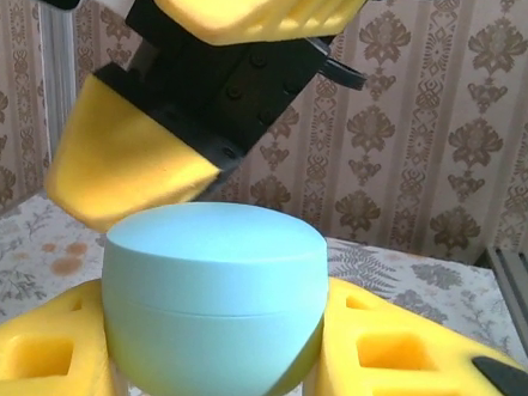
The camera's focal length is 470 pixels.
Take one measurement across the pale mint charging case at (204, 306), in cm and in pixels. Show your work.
Physical span ≈ 3.5 cm
Opposite edges: (103, 306), (325, 306)
Span in the image = 325 - 103 = 222 px
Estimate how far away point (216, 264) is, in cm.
6.4
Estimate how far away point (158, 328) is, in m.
0.07
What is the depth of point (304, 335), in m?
0.07
